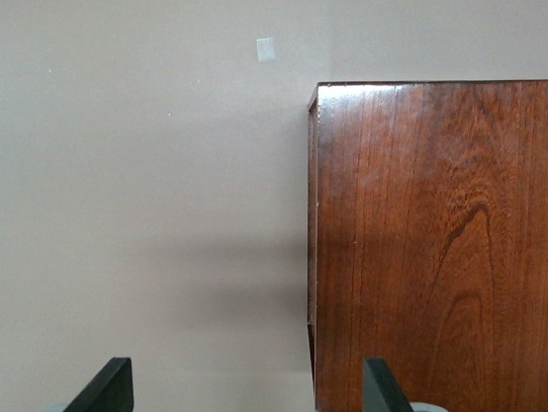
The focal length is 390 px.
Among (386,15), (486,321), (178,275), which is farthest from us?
(178,275)

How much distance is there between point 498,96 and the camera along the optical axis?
14.23 inches

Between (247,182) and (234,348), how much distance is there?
10.72 inches

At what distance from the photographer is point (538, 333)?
394 mm

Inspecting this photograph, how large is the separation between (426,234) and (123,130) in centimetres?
44.6

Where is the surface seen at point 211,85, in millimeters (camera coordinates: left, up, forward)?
(90, 173, 572)

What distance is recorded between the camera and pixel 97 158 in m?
0.592

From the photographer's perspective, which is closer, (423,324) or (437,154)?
(437,154)

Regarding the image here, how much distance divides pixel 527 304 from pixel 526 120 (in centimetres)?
18.1

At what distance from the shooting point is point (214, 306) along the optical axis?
622mm

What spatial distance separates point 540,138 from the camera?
1.199ft

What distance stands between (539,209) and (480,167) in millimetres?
72

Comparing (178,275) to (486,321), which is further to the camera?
(178,275)

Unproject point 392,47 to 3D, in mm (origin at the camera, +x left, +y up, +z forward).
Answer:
(-167, 222, 557)

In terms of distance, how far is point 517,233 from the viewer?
1.244 feet

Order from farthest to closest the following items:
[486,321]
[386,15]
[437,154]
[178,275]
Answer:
1. [178,275]
2. [386,15]
3. [486,321]
4. [437,154]

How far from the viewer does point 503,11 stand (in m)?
0.546

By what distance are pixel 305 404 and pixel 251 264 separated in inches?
10.19

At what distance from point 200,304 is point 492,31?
58.5cm

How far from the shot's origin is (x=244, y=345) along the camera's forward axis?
631 mm

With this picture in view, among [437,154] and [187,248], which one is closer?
[437,154]

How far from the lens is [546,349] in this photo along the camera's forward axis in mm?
396

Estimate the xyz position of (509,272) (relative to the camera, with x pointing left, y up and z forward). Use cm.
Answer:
(-23.4, -6.6, 38.6)
